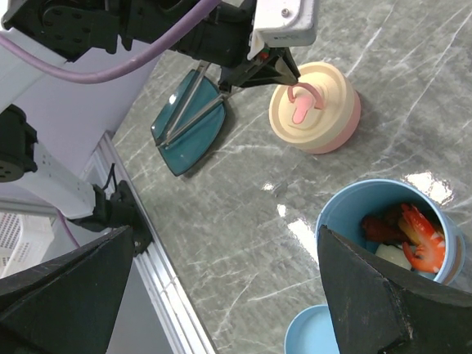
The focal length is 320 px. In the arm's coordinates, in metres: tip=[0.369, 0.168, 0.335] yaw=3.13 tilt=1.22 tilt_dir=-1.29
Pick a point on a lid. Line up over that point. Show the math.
Lid: at (309, 112)
Spot straight below the gripper: (395, 259)
Offset right in the image: about -0.069 m
Offset up in the image: about 0.193 m
Image right, in the arm's axes = (cos(yaw), sin(yaw)) = (cos(3.13), sin(3.13)) = (-1.000, 0.012)
Image up, in the arm's axes = (-sin(yaw), cos(yaw)) = (-0.012, -1.000)
Move = offset right * image right + offset up * image up = -0.069 * (-1.000, 0.012) + 0.193 * (-0.012, -1.000) = (0.067, -0.194) m
Target = tip + move = (0.369, 0.168) + (0.067, -0.194) = (0.436, -0.026) m
Distance to move = sqrt(0.067^2 + (-0.194)^2) = 0.205 m
Lined up before moving (within 0.02 m)? 0.205 >= 0.02, so no
